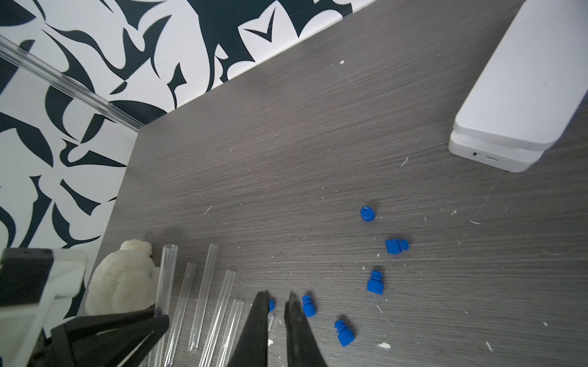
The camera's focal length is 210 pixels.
- Please report the distance between the lens and the spot at pixel (140, 123). Use mm. Roughly is fine. Tell me briefly.
- About 766 mm from the camera.
- Say the depth of the spot at pixel (317, 214). Use mm. Roughly is fine. Tell me briefly.
- I'd estimate 297 mm.
- Depth to the spot at pixel (464, 151), please. Use mm. Roughly is fine. Tell me briefly.
- Roughly 218 mm.
- I'm trying to figure out if the spot at pixel (219, 192) or the spot at pixel (511, 51) is closer to the camera. Which? Tell me briefly.
- The spot at pixel (511, 51) sits closer.
- Tell me the distance between the spot at pixel (219, 192) and the spot at pixel (415, 117). Use mm. Roughly is fine. Tell me briefly.
- It's about 356 mm.
- Between the spot at pixel (511, 51) and the spot at pixel (140, 123), what's the distance, in mm? Roughly is fine. Tell me briefly.
- Best guess: 947 mm.
- Is the spot at pixel (235, 209) at a shallower depth than the spot at pixel (415, 117)?
- no
- How far from the spot at pixel (317, 214) is the spot at pixel (464, 151), in mm? Roughly is fine. Tell me briefly.
- I get 180 mm.
